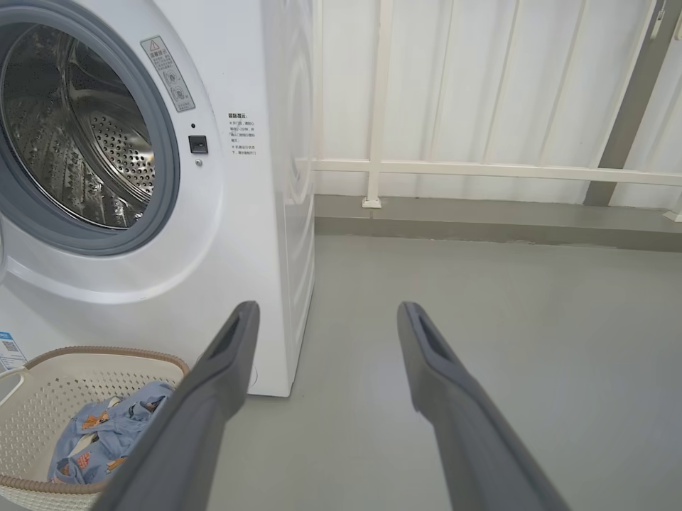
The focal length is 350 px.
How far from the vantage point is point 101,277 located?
0.514 m

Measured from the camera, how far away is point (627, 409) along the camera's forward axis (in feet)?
2.072

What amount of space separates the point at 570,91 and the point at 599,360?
84.2cm

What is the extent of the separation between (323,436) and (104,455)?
313 mm

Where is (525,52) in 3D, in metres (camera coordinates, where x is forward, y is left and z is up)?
(1.064, -0.553, 0.612)

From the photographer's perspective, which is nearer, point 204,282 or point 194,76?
point 194,76

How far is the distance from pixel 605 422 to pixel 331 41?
113.8 cm

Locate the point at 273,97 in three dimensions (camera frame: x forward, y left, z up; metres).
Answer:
(0.380, 0.075, 0.175)

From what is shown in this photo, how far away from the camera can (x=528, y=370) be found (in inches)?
27.87

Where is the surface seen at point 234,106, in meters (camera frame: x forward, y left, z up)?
(0.369, 0.115, 0.162)

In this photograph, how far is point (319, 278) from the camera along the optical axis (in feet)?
3.221

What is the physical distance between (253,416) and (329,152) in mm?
895

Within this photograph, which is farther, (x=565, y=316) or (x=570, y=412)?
(x=565, y=316)

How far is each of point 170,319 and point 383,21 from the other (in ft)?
3.184

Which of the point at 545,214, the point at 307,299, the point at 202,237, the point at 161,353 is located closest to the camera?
the point at 202,237

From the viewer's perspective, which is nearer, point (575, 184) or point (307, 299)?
point (307, 299)

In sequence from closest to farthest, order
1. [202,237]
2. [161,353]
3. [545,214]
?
[202,237] → [161,353] → [545,214]

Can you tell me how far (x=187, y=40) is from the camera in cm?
33.9

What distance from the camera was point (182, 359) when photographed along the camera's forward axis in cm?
57.0

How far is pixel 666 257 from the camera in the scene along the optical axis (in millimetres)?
1124

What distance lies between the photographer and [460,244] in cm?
118.6

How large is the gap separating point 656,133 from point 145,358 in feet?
5.113

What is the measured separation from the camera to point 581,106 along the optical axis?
3.716 ft
